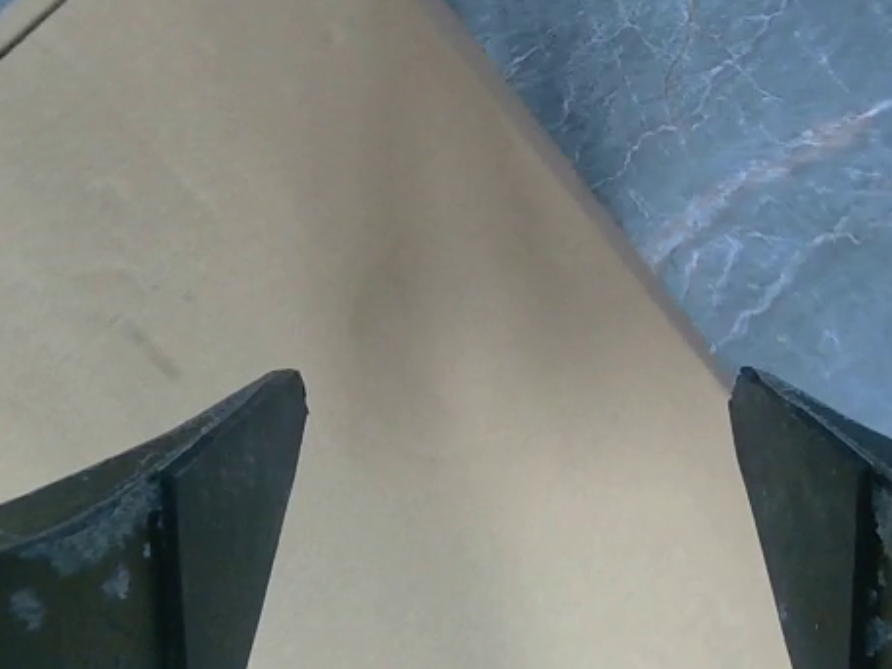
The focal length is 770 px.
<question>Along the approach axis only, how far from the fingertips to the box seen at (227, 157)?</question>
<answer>0.057 metres.</answer>
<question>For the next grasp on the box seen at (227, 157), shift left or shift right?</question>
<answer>Left.</answer>
